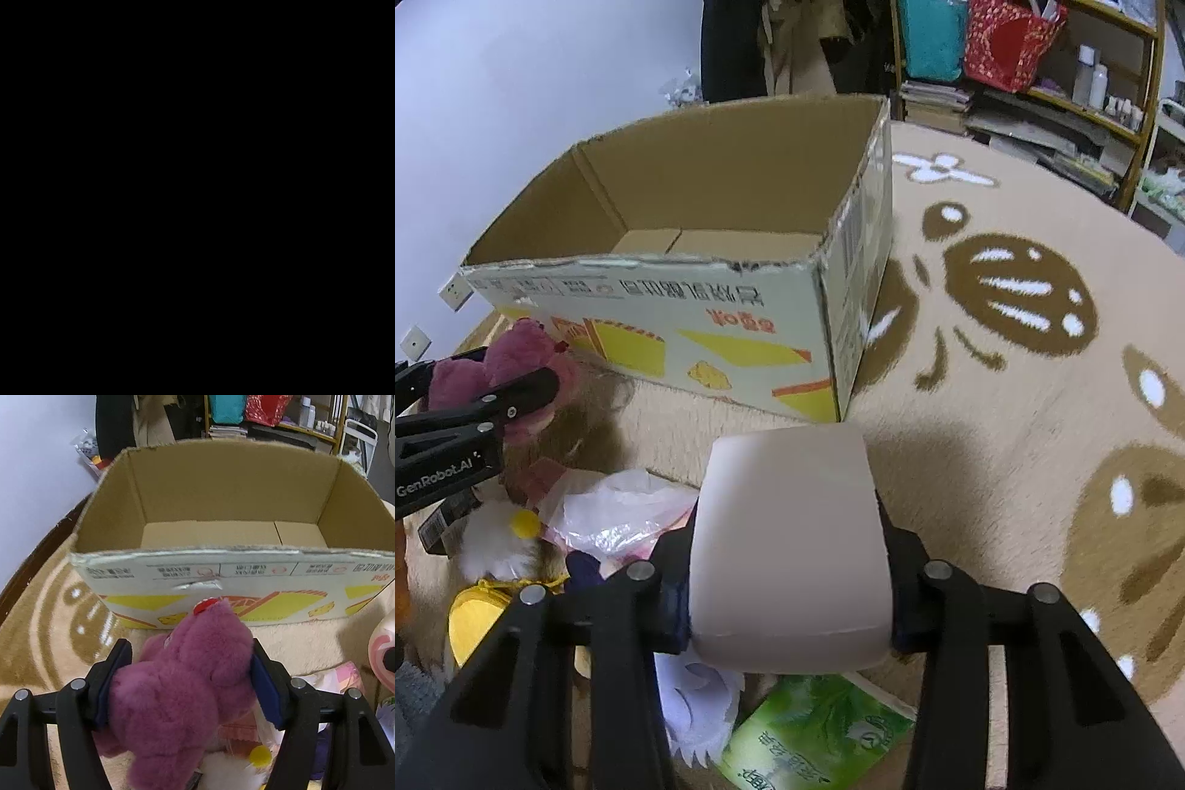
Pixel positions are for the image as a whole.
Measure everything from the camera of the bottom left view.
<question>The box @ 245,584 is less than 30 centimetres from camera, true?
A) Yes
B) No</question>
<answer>A</answer>
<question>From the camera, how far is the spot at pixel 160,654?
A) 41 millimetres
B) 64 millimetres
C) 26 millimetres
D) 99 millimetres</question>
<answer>D</answer>
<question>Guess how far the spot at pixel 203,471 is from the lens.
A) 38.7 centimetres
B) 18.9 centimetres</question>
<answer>B</answer>
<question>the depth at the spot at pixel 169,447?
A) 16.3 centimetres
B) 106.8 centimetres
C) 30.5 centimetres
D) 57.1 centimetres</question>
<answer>A</answer>
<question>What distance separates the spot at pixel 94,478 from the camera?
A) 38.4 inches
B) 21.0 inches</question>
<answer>A</answer>
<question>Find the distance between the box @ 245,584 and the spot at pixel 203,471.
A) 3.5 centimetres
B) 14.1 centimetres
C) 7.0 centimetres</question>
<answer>B</answer>
